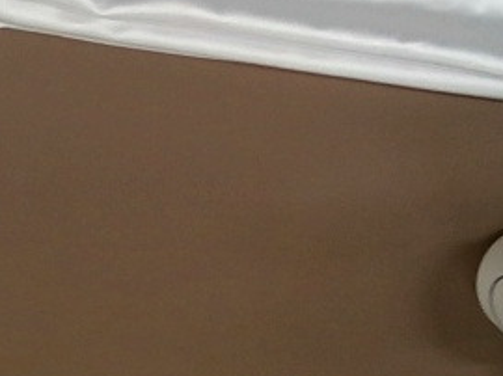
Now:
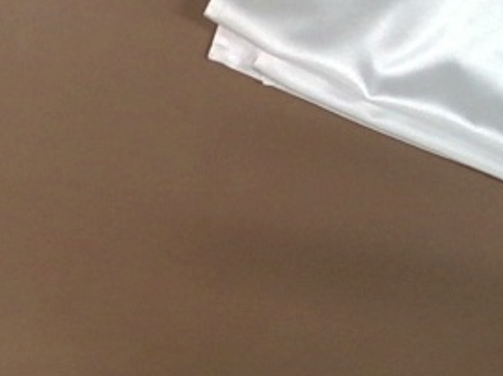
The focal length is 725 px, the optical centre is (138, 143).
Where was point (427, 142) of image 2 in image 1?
[183, 46]
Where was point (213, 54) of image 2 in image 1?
out of view
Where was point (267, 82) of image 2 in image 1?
out of view
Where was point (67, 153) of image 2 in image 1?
out of view
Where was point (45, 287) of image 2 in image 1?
out of view
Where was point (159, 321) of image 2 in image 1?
out of view
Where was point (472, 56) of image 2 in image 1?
out of view
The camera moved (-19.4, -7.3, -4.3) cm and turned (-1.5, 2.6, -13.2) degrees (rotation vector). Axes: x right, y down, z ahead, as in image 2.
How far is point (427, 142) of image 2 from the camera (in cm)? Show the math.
Same point in image 1: (183, 46)
Lens distortion: small
Without the rotation = (183, 46) rotated by (1.5, -2.6, 13.2) degrees = (174, 36)
Shift in x = 174 − 427 = -253 px
Pixels from centre = 174 − 138 = 36 px
Depth = (focal length × move right − pixels from centre × move ahead) ÷ shift = (725 × (-19.4) − 36 × (-4.3)) ÷ (-253) = (-14065 − (-154.8)) ÷ (-253) = -13910.2 ÷ (-253) = 55.0 cm
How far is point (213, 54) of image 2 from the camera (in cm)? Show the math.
Same point in image 1: out of view, so can't triangulate
Depth ≈ 54.1 cm
